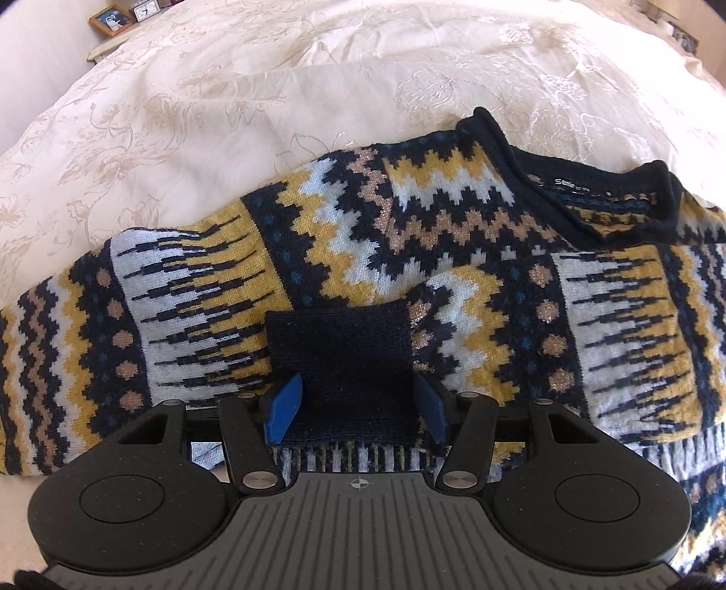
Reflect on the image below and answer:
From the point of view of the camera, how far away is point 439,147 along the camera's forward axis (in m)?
0.176

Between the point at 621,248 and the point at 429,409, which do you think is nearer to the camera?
the point at 429,409

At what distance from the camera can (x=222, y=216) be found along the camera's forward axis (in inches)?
6.49

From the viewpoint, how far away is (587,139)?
0.195 meters

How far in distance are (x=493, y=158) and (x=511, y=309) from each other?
0.092m

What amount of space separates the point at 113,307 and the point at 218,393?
2.93 inches

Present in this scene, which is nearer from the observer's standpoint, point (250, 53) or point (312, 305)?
point (312, 305)

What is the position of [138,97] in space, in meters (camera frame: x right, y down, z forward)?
(-0.238, -0.220, 0.255)

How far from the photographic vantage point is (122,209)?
0.174 metres

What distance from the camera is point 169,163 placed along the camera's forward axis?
0.189 meters

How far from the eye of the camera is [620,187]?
17.8 centimetres

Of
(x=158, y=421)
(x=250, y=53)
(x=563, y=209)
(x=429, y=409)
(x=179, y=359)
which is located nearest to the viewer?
(x=158, y=421)

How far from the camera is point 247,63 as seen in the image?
0.263 metres

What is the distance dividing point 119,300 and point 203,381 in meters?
0.064

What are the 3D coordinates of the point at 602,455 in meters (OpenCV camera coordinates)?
(0.057, 0.036, 0.058)

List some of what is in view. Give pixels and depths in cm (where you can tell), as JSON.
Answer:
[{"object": "knitted sweater", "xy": [408, 253], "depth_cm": 15.6}, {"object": "cream bedspread", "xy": [226, 113], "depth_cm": 19.7}, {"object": "dark collar", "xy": [585, 191], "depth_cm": 17.6}, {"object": "little clock", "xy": [148, 6]}]

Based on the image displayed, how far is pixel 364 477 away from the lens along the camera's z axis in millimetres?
63

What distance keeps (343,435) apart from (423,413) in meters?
0.034
